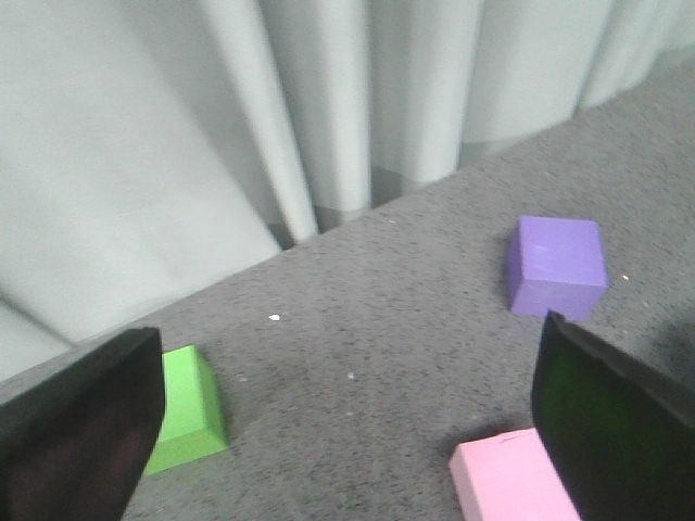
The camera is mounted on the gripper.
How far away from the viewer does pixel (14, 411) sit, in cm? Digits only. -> 6.6
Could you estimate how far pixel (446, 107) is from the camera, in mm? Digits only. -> 462
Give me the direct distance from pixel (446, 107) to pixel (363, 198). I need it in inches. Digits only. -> 4.6
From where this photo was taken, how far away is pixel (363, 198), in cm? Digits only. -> 52.0
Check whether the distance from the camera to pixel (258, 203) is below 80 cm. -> yes
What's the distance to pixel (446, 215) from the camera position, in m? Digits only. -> 0.512
